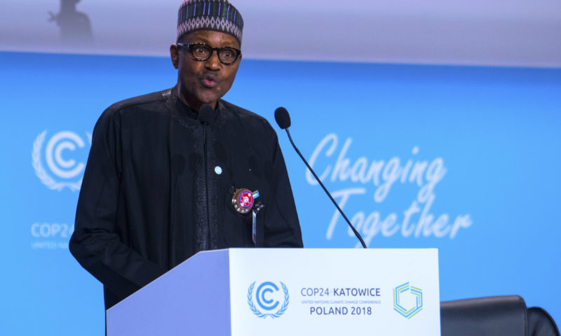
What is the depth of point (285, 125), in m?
6.611
